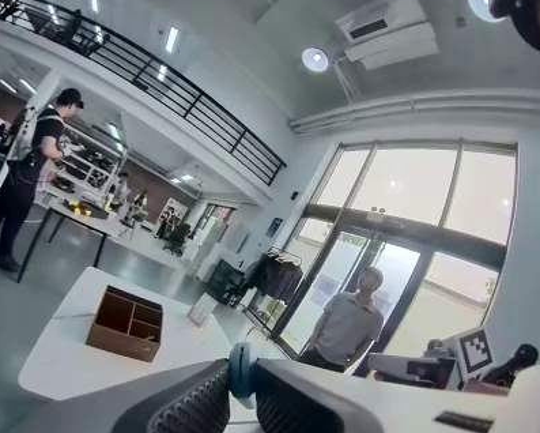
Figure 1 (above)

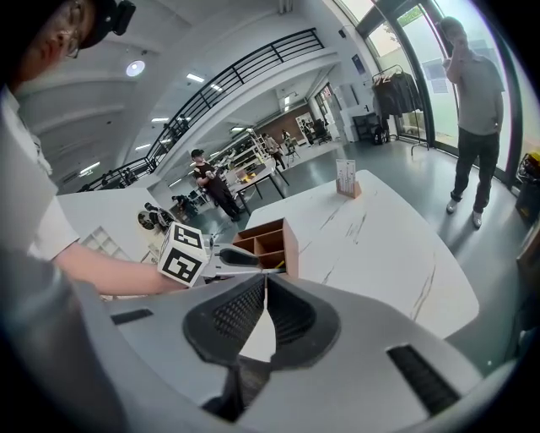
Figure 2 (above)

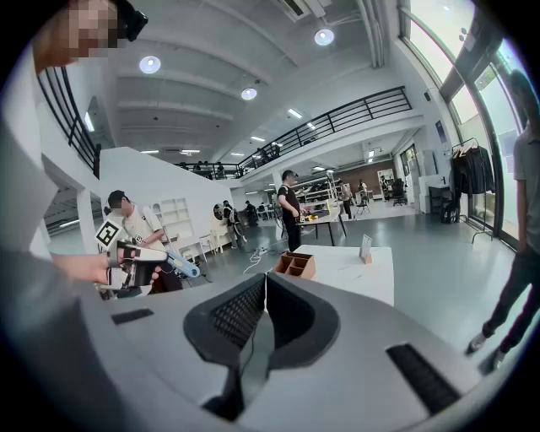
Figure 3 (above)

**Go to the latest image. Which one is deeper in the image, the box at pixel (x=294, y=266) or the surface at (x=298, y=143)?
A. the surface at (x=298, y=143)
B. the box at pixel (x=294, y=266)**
A

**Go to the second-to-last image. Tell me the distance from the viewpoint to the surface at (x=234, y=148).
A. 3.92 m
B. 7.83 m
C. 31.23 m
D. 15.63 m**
A

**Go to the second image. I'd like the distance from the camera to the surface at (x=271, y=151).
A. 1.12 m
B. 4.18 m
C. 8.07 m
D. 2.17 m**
B

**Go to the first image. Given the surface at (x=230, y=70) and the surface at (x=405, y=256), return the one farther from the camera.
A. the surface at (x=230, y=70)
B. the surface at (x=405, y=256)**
A

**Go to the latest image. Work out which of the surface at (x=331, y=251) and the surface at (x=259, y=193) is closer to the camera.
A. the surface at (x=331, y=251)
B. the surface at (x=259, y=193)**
A

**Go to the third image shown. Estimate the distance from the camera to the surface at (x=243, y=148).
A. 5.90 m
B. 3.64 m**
A

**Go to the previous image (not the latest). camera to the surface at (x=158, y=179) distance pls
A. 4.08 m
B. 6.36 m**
A

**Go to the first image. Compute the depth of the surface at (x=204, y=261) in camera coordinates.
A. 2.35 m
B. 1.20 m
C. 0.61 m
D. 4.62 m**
D

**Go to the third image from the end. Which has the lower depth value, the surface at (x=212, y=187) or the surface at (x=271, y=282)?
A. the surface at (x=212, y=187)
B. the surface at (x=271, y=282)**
B

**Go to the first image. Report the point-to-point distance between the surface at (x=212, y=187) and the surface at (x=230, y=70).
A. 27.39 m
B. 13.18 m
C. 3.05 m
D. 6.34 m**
C

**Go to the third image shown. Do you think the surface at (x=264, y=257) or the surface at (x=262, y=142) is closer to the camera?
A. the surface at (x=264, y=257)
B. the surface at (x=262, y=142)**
A

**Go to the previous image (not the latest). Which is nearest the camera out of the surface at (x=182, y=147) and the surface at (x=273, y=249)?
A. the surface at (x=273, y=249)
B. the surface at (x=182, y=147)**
A

